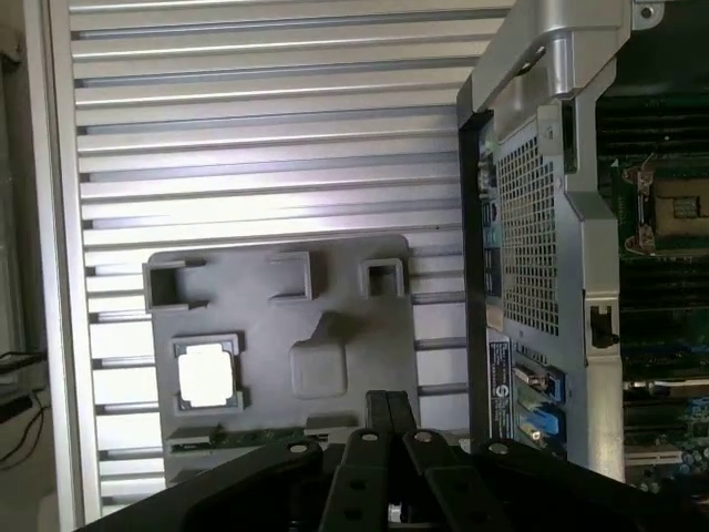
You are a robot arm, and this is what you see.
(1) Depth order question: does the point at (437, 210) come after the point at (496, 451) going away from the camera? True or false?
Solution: True.
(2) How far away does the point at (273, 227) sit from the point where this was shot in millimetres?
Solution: 366 mm.
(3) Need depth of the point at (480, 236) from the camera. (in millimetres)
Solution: 348 mm.
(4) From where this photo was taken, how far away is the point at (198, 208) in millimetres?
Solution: 366 mm.
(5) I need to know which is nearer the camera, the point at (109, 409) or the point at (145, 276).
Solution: The point at (145, 276).
